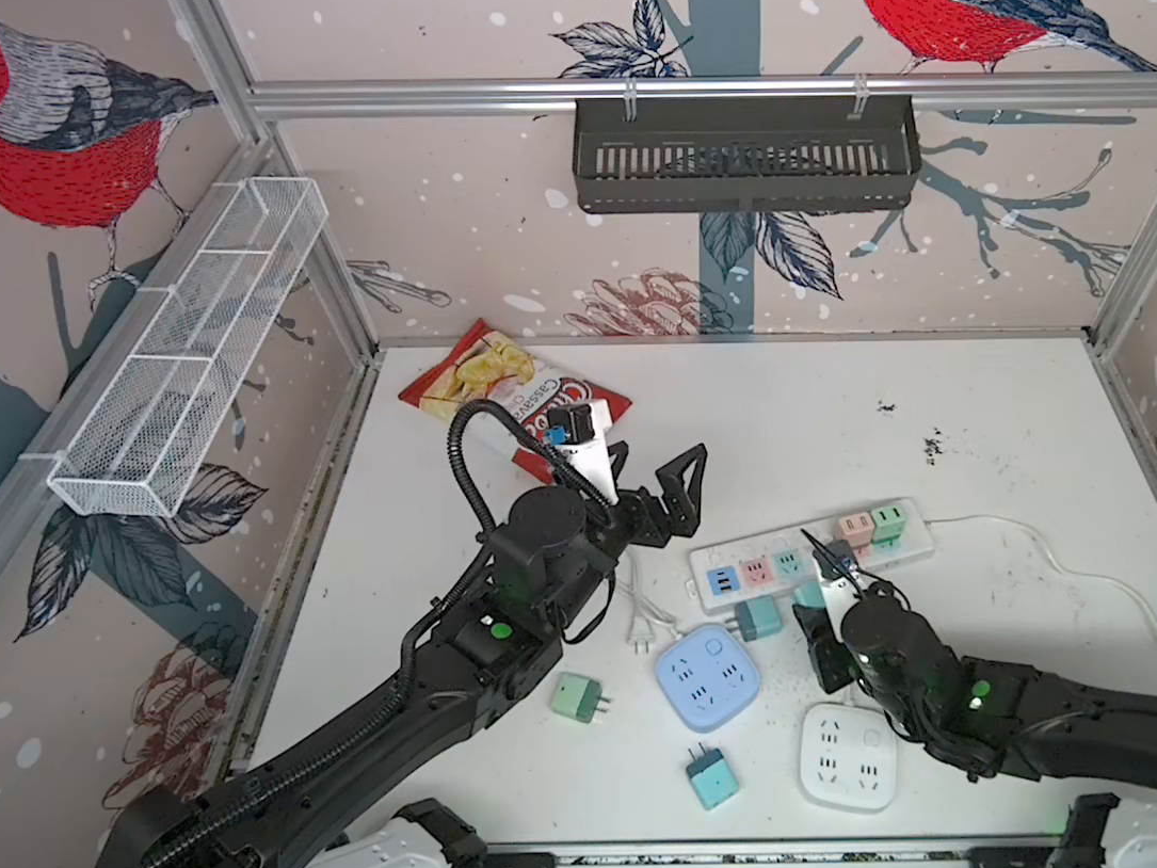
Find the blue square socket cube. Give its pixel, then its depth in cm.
(709, 677), 86.3 cm
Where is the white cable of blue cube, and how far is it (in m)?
(635, 597), 0.948 m
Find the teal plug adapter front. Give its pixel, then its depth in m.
(714, 783), 0.798 m
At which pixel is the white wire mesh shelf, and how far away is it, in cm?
(139, 455), 70.6 cm
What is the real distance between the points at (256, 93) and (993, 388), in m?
1.072
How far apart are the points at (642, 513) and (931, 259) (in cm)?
72.3
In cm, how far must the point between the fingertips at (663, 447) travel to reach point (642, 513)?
10.9
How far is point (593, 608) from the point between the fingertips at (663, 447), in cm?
17.7
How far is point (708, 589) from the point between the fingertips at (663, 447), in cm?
24.8
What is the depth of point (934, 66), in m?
0.947
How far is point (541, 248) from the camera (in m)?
1.148
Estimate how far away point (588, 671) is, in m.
0.894
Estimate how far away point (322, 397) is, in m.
1.190
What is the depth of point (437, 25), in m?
0.912
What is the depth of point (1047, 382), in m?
1.189
